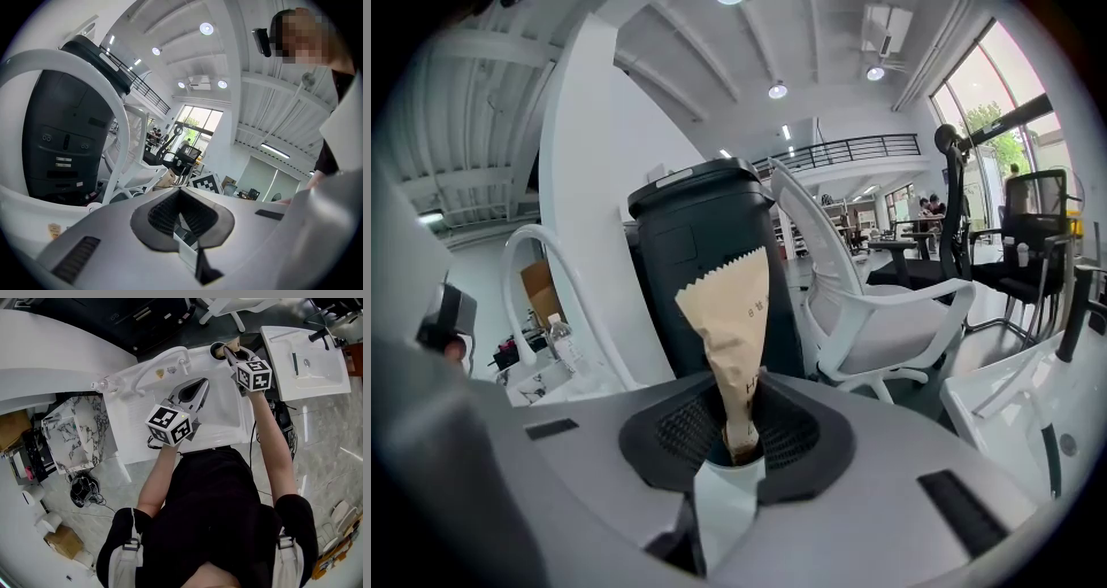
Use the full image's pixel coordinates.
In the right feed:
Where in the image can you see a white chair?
(877, 316)

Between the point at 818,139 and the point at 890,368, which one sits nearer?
the point at 890,368

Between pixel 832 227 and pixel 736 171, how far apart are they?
1.152 ft

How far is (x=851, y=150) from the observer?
10.892ft

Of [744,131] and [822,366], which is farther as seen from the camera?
[744,131]

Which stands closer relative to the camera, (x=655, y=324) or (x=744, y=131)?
(x=655, y=324)

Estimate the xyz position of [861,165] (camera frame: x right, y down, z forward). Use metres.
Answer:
(3.117, -3.167, 3.352)

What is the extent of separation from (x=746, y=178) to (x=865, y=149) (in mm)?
5263

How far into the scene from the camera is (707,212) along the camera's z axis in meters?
0.536

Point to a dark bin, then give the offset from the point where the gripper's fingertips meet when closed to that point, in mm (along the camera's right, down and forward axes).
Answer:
(698, 231), offset (-127, -245, 446)

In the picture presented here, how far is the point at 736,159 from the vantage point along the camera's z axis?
469 millimetres

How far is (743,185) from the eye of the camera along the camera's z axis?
0.522m

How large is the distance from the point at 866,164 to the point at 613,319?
18.532ft

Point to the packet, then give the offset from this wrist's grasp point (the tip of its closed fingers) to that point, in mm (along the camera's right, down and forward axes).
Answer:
(730, 328), offset (2, -34, -23)

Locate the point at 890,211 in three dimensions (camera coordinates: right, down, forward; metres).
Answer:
(4.676, -2.392, 4.089)

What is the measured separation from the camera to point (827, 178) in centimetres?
380.9

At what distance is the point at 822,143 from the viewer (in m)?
3.727

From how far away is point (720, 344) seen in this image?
0.082 m

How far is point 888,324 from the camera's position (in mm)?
325

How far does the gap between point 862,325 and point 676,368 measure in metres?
0.738
